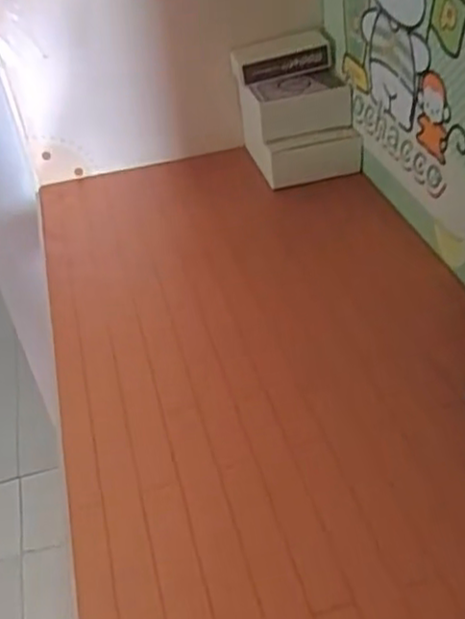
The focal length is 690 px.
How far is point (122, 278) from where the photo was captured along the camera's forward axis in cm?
56.1

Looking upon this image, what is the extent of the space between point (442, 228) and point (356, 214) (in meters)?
0.111

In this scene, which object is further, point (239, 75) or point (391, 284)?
point (239, 75)

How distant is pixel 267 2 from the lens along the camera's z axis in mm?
848

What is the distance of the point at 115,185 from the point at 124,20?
0.859 feet

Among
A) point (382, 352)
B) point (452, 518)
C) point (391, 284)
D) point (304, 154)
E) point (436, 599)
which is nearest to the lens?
point (436, 599)

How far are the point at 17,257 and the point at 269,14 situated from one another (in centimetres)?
45.1

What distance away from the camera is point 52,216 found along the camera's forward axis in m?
0.641

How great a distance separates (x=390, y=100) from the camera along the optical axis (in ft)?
1.774

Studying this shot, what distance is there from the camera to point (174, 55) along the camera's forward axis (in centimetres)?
92.0

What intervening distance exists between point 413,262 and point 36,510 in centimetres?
165.5

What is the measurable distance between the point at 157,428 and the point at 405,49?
322mm

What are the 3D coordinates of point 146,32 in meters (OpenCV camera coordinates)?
(-0.105, -0.341, 0.861)

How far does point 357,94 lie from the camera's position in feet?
2.018

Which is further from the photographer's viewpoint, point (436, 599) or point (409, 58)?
point (409, 58)

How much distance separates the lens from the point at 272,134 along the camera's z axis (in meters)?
0.631

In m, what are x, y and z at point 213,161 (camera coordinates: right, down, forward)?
(-0.019, -0.152, 0.716)

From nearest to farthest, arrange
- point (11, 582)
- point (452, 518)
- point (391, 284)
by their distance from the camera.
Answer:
point (452, 518) < point (391, 284) < point (11, 582)

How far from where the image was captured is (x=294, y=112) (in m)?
0.631

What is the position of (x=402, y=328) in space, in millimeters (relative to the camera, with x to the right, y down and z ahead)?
(118, 13, 478)

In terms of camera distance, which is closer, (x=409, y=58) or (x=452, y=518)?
(x=452, y=518)

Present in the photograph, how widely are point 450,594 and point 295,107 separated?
44.6 cm

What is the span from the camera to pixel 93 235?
2.037 ft
